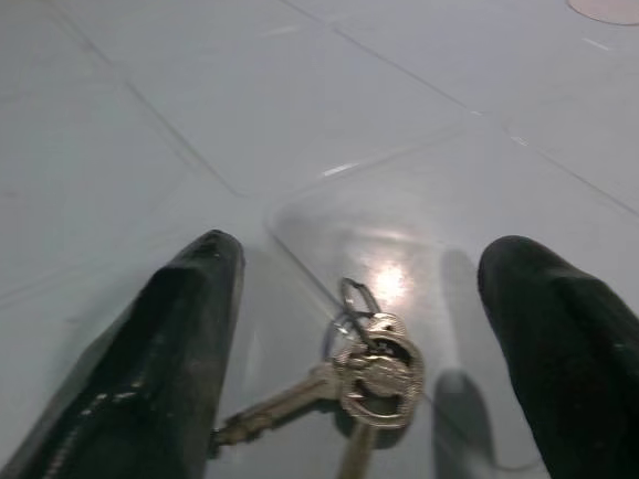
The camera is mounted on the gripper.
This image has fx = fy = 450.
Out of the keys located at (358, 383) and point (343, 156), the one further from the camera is point (343, 156).
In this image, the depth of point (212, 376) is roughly eight centimetres.
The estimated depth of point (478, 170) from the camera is sixteen centimetres.
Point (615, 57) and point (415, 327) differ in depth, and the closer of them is point (415, 327).
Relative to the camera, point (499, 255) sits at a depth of ten centimetres.
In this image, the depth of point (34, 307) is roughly twelve centimetres.
